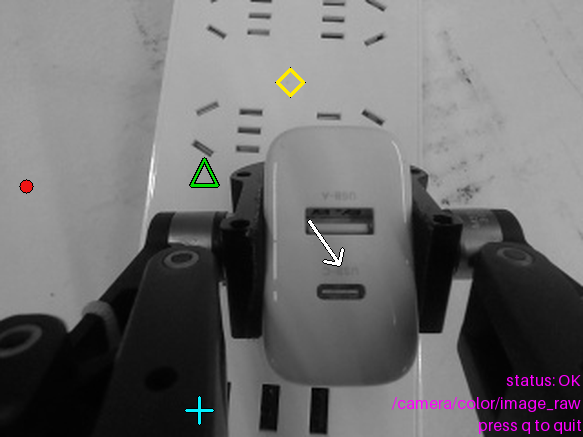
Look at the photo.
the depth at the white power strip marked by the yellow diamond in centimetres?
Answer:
13.1
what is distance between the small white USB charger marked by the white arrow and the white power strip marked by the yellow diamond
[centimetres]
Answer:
6.9
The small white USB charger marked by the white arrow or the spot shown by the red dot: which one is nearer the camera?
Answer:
small white USB charger marked by the white arrow
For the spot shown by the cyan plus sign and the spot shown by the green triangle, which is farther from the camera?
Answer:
spot shown by the green triangle
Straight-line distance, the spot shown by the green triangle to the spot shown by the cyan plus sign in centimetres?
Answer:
8.9
